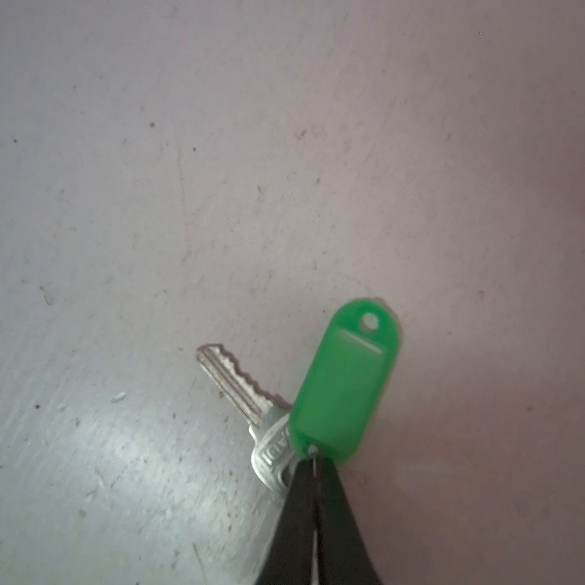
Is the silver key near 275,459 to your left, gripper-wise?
yes

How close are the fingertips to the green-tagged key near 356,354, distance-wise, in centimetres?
3.5 centimetres

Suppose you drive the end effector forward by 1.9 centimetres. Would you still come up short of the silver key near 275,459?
no

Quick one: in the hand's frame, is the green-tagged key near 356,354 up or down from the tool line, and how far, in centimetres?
2.8 centimetres up

